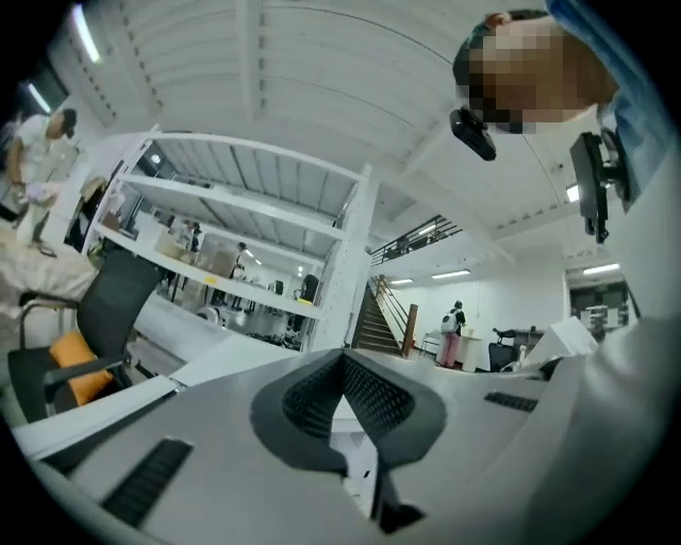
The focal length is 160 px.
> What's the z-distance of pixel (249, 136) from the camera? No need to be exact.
144cm, roughly.
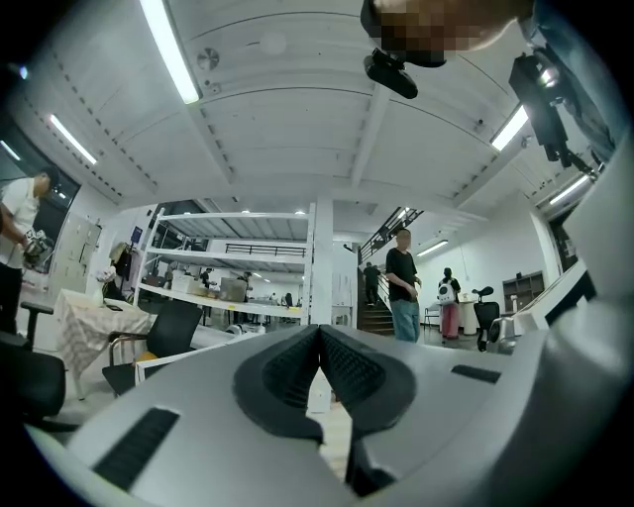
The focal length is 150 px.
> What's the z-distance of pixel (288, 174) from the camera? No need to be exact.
208cm, roughly.
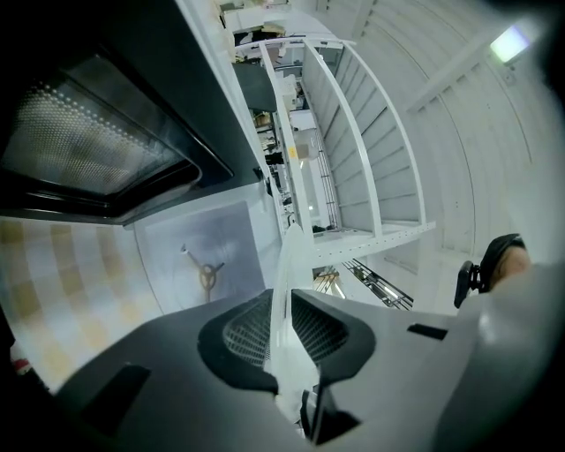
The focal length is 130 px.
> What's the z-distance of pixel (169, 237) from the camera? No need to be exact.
20cm, roughly.
